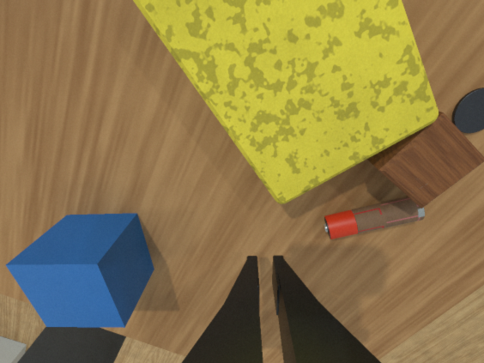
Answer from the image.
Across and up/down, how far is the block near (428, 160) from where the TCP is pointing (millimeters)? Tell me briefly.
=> 65 millimetres right and 70 millimetres up.
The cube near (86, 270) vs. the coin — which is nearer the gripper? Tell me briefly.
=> It's the cube.
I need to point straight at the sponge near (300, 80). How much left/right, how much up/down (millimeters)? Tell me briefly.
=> 8 millimetres right and 100 millimetres up in the gripper frame.
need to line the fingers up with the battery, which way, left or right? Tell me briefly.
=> Right!
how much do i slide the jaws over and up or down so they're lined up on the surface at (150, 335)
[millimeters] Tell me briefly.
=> Jog 93 millimetres left and 101 millimetres down.
